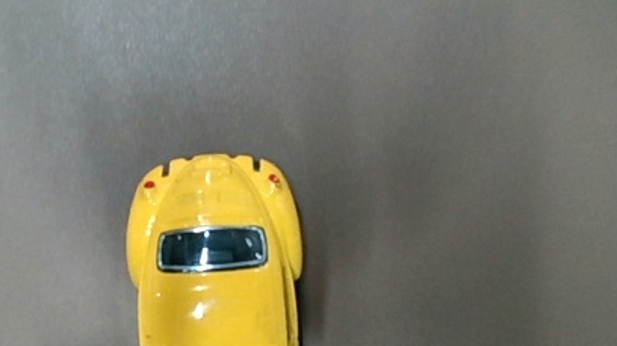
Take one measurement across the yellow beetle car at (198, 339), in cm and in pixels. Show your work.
Physical span ≈ 4.0 cm
Edges: (139, 339), (297, 339)
Span in pixels = 297 - 139 = 158 px
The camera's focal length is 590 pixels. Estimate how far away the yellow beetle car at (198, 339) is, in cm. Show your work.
Distance = focal length · physical span / span in pixels = 590 · 4.0 / 158 = 14.9 cm
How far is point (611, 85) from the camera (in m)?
0.173
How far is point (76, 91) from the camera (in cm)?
16.8
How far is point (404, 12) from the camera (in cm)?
16.8
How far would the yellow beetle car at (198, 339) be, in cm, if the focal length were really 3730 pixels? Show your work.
Distance = focal length · physical span / span in pixels = 3730 · 4.0 / 158 = 94.4 cm
